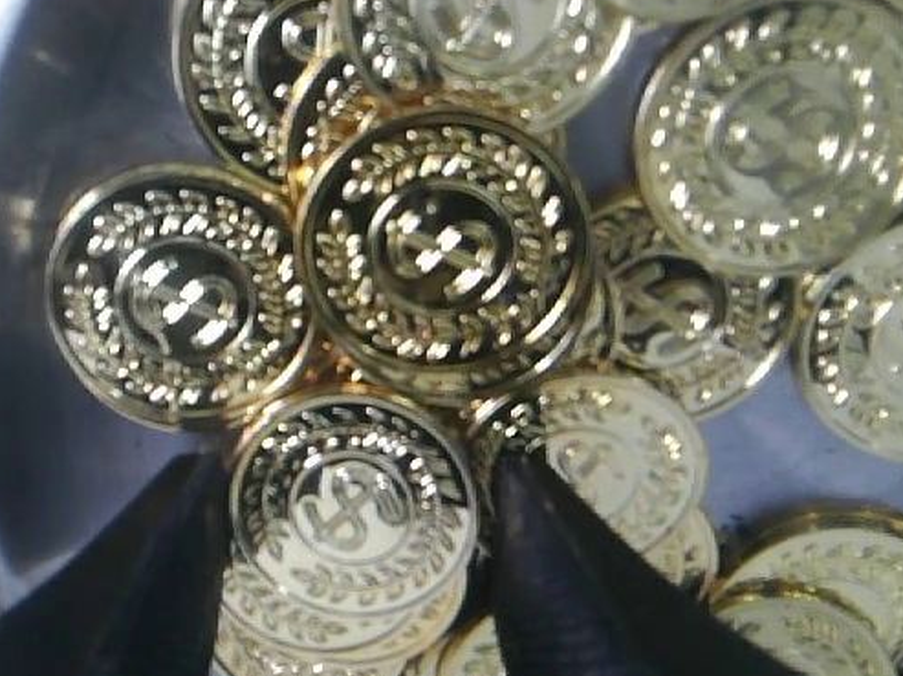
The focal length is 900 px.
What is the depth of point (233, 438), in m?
0.121
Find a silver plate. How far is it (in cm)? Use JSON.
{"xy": [66, 92], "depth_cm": 10.6}
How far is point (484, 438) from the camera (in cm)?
12.0
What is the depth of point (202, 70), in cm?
10.6
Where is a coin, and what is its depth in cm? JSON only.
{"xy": [792, 103], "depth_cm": 10.6}
